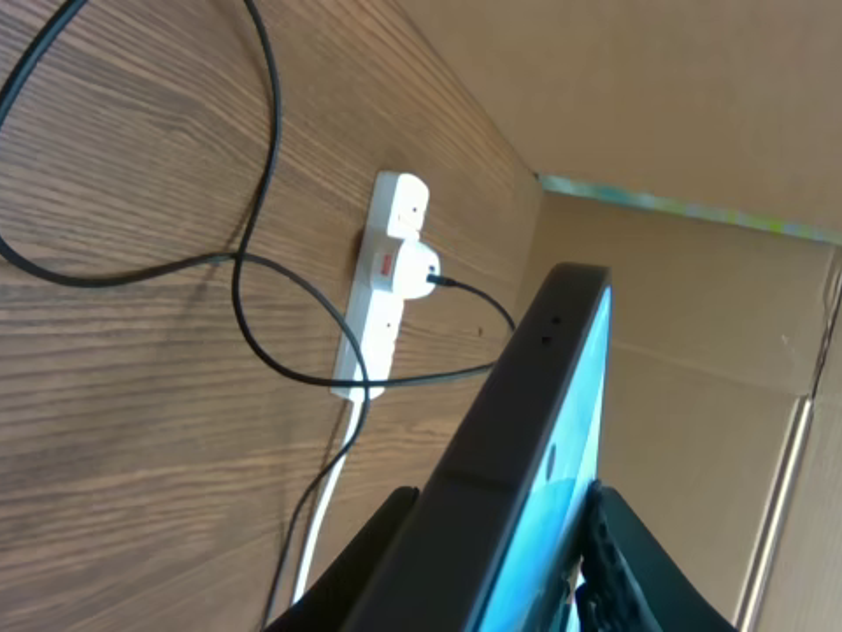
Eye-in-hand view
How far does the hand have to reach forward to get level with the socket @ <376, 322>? 38 cm
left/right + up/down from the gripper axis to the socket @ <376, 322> left: 10 cm, down: 15 cm
